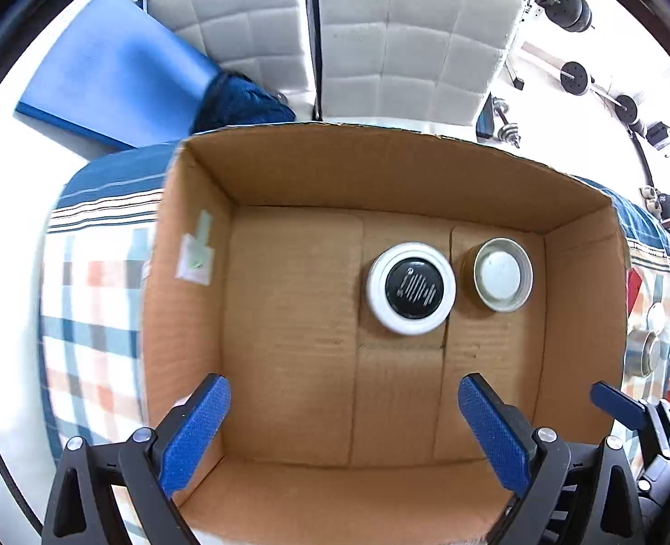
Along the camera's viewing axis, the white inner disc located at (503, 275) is 8.4 inches out.
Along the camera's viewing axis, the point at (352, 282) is 9.4 inches out.
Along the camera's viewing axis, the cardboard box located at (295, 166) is 7.3 inches out.
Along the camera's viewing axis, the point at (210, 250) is 8.3 inches out.
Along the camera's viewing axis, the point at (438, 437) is 8.6 inches out.
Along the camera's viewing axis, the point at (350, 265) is 9.5 inches out.
